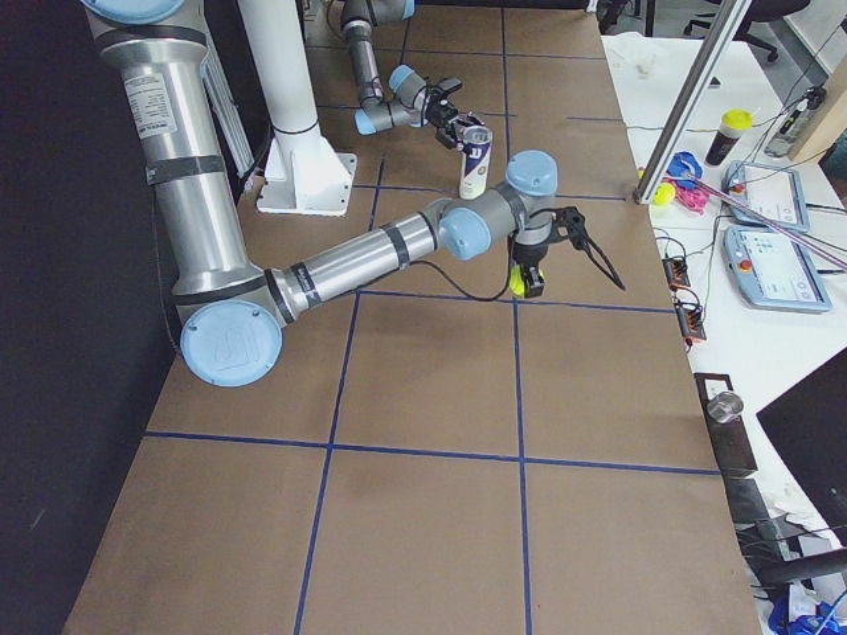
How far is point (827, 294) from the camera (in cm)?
134.7
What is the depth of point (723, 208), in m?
1.574
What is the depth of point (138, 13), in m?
0.500
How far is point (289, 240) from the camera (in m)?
1.356
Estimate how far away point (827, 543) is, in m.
0.976
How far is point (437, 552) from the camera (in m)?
0.908
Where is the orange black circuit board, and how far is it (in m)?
(675, 267), 1.379 m
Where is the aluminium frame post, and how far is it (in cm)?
(724, 21), 102.1 cm
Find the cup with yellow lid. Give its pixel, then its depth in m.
(733, 122), 1.561 m
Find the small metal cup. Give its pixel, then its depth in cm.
(725, 406), 108.5 cm
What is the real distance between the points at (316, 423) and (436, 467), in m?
0.271
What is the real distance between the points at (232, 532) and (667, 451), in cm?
88.4
